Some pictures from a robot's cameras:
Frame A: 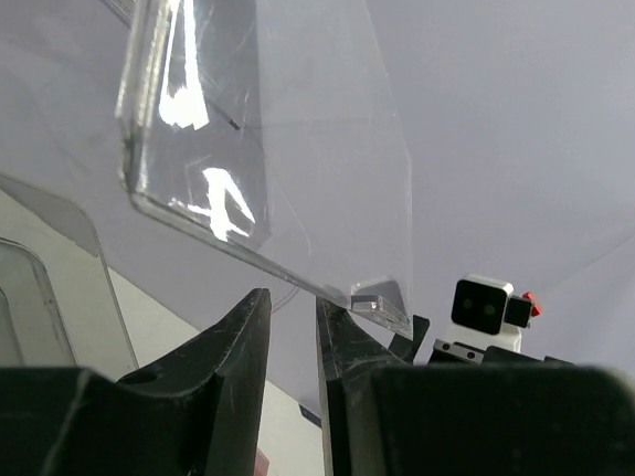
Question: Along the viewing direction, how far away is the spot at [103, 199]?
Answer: 599 mm

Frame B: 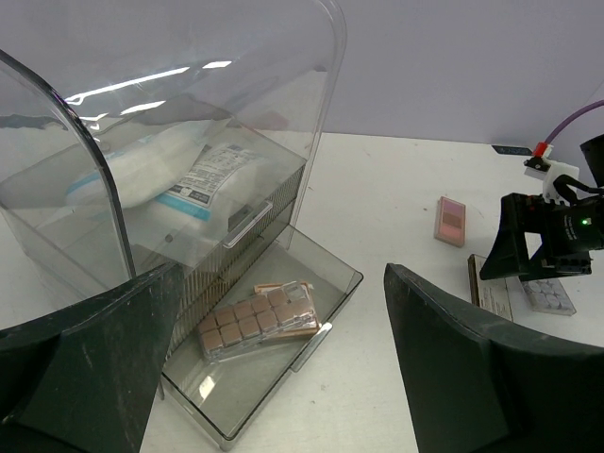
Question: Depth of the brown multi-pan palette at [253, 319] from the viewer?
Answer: 412 mm

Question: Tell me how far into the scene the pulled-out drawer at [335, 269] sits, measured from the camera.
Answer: 511 mm

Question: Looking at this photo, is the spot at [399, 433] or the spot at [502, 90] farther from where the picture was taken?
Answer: The spot at [502, 90]

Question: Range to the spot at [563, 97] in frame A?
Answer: 703 mm

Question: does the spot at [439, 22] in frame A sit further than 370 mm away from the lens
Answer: Yes

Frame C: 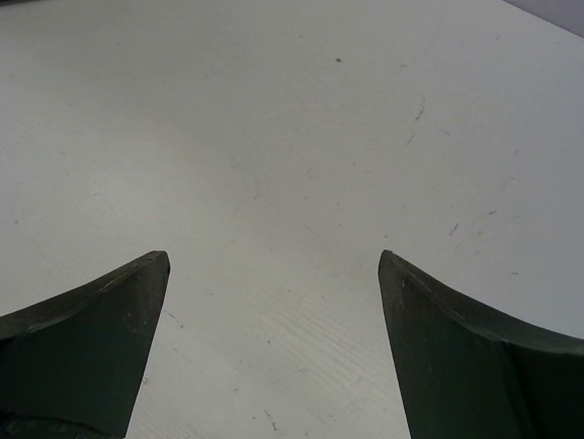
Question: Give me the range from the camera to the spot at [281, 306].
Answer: 334 mm

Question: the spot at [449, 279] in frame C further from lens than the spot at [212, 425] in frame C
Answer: Yes

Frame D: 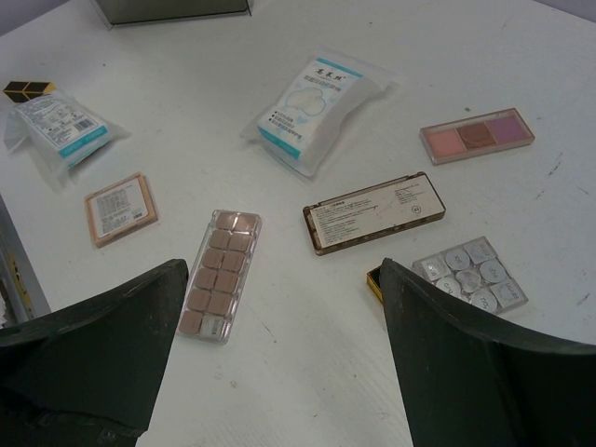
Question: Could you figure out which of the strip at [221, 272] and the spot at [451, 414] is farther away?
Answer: The strip at [221, 272]

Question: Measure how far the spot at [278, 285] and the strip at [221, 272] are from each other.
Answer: 56 mm

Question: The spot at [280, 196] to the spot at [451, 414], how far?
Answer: 321 mm

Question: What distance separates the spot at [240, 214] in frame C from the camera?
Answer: 367 mm

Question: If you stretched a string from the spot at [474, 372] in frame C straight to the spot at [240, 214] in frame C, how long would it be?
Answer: 305 mm

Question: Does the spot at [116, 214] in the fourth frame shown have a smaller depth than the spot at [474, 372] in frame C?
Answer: No

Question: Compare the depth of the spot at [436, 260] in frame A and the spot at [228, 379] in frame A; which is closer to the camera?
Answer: The spot at [228, 379] in frame A

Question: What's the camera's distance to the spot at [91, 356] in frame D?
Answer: 82 mm

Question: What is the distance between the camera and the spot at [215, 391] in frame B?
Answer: 384 mm

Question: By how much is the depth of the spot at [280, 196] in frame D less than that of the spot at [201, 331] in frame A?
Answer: 394 mm

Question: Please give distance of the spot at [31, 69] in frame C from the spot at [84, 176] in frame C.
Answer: 160 mm

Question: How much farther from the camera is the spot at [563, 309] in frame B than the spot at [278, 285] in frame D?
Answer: 200 mm

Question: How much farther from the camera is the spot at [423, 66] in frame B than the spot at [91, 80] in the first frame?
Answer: 157 mm

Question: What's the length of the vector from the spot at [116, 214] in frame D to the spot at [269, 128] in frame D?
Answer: 192 mm

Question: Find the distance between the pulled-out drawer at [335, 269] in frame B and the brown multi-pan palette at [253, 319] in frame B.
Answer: 149 mm

